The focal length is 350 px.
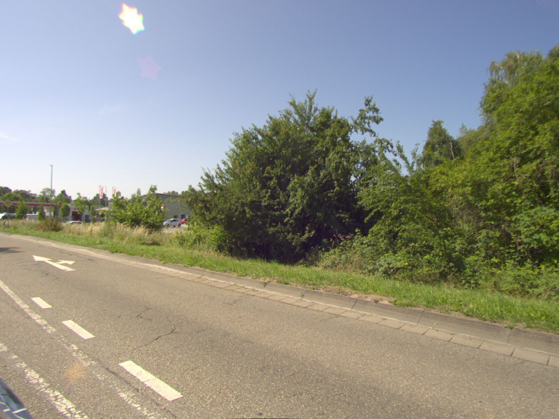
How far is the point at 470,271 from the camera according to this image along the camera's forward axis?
303 inches

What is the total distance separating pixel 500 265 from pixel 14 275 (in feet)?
41.7

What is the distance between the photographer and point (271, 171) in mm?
12032

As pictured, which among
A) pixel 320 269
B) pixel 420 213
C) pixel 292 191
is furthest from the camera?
pixel 292 191

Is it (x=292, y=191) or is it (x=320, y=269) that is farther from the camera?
(x=292, y=191)

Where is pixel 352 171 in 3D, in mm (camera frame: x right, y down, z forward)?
(2301, -1163, 11078)

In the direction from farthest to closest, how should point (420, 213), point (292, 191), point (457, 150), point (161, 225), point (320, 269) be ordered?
point (457, 150), point (161, 225), point (292, 191), point (320, 269), point (420, 213)

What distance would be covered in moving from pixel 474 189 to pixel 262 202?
6.19 m

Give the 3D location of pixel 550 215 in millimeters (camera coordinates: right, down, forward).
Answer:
(5871, 123, 7773)

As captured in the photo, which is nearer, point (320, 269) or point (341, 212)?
point (320, 269)

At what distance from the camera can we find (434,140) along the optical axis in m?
53.2

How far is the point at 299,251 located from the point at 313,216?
1201mm

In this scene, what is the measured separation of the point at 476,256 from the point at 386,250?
83.8 inches

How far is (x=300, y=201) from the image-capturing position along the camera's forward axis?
1070 centimetres

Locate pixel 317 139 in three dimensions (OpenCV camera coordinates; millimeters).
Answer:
(1449, -2596, 13381)

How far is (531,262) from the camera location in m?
8.16

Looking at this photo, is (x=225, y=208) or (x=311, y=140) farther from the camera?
(x=311, y=140)

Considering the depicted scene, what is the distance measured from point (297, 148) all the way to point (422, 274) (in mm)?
5875

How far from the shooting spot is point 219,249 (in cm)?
1375

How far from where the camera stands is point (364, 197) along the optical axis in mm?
10679

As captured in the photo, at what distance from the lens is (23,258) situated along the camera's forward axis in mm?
12981

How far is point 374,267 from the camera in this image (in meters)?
9.09

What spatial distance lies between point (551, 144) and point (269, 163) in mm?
7660
